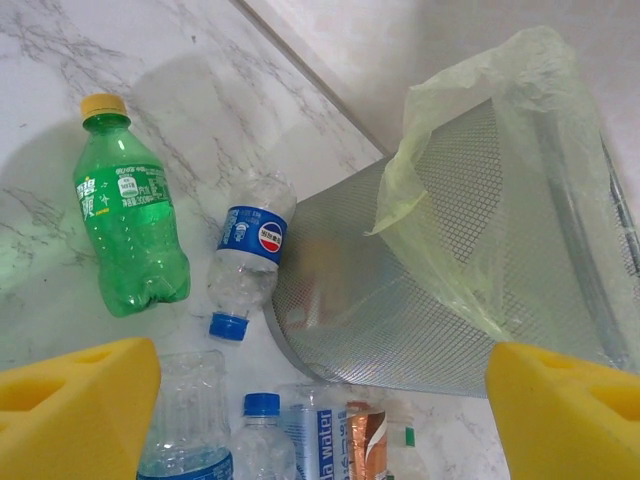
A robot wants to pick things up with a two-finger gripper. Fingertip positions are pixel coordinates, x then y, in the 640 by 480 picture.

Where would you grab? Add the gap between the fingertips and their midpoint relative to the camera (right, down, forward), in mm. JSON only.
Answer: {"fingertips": [[56, 220], [178, 204]], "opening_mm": 88, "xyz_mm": [-142, -20, 285]}

